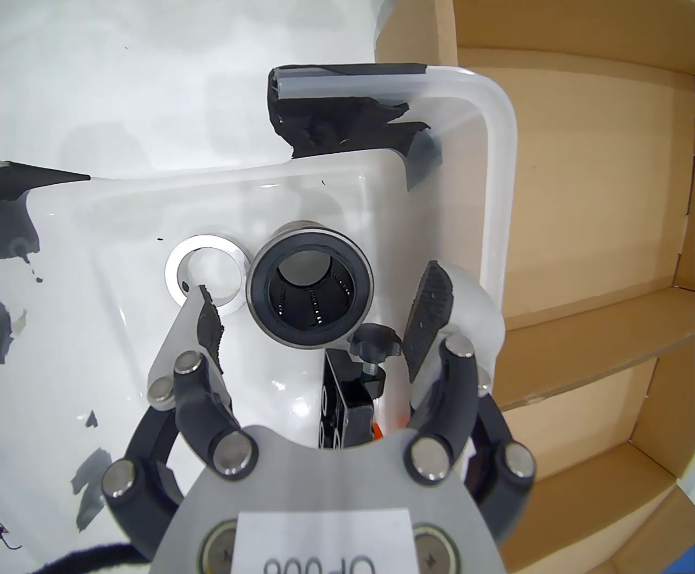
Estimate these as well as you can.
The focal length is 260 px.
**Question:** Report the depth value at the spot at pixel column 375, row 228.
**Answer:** The spot at pixel column 375, row 228 sits about 6.7 inches away.

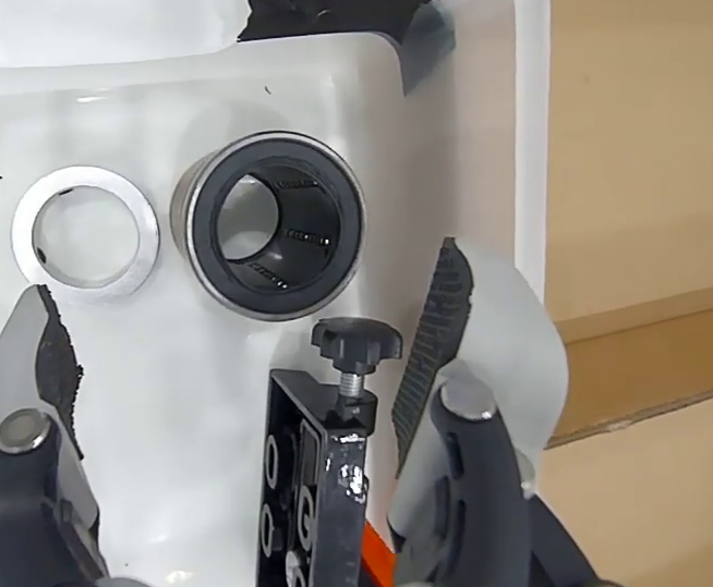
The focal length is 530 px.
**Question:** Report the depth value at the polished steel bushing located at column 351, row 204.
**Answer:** The polished steel bushing located at column 351, row 204 sits about 5.7 inches away.

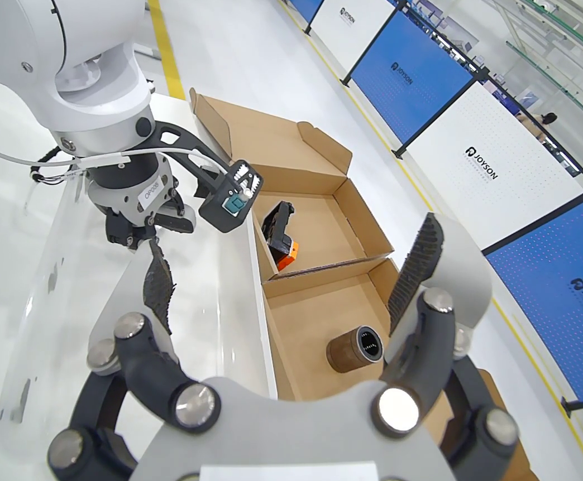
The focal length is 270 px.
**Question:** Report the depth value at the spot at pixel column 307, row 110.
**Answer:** The spot at pixel column 307, row 110 sits about 92.6 inches away.

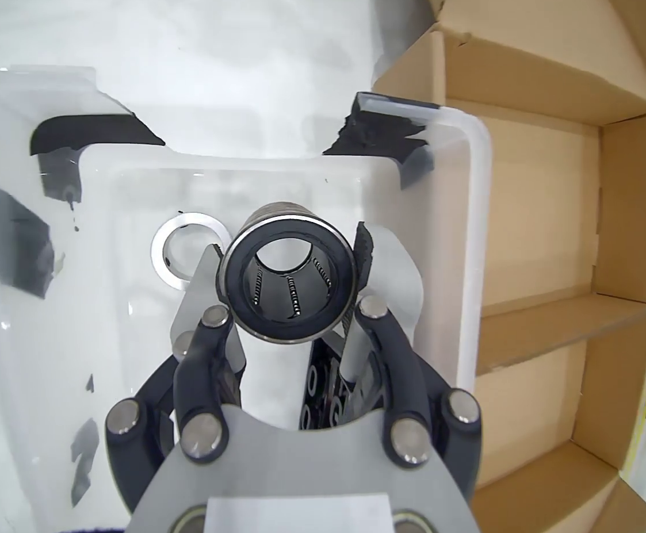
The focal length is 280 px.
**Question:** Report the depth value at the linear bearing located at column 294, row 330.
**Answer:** The linear bearing located at column 294, row 330 sits about 4.3 inches away.

